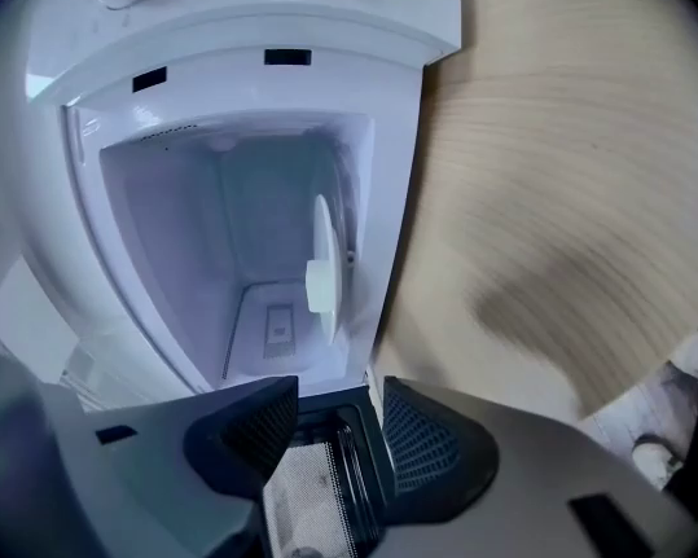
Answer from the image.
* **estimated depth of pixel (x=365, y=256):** 5.8 inches
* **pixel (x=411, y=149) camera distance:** 4.3 inches
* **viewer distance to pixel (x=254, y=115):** 3.6 inches
